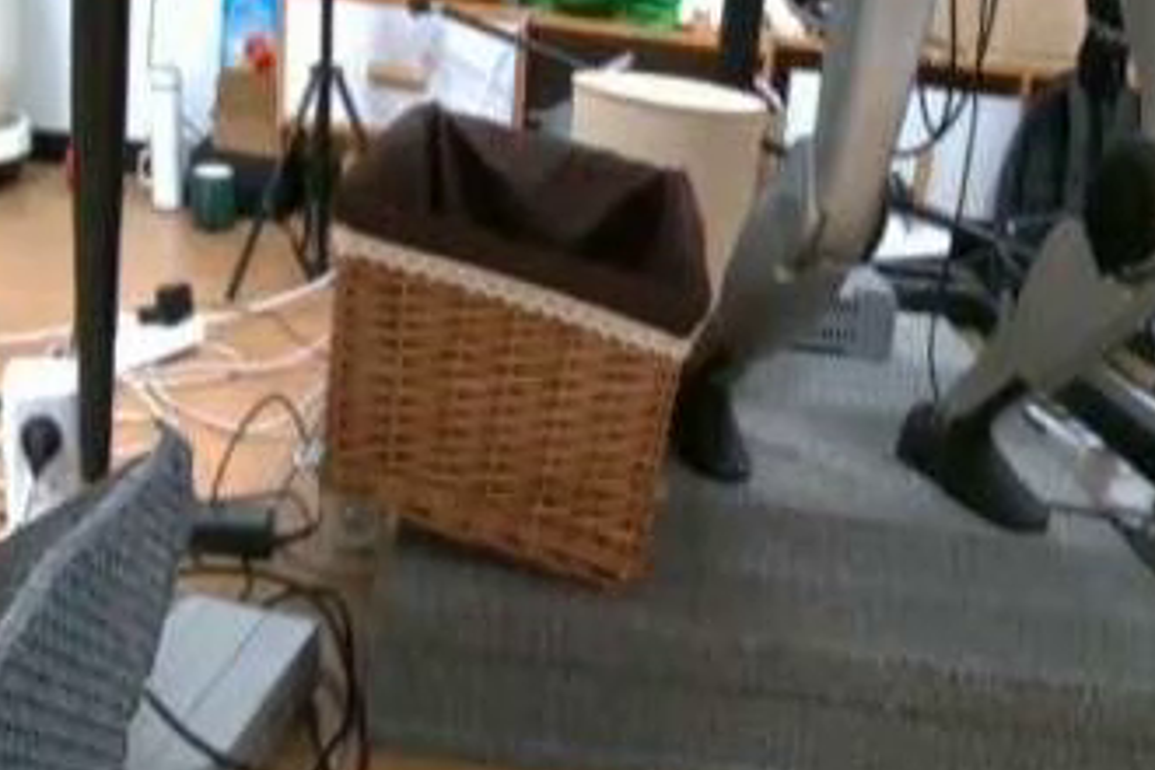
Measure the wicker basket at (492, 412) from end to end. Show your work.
Physical size ~ 28.8 cm
Edges: (331, 362), (658, 464)
Size in the image = sqrt((658 - 331)**2 + (464 - 362)**2) = 343 px
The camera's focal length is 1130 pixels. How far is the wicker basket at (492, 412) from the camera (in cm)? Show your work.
Depth = focal length * physical size / size in the image = 1130 * 28.8 / 343 = 94.9 cm
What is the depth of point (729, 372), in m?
1.240
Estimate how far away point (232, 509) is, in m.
1.263
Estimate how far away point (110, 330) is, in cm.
104.1
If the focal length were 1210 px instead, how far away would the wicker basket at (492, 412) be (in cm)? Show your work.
Depth = focal length * physical size / size in the image = 1210 * 28.8 / 343 = 101.6 cm
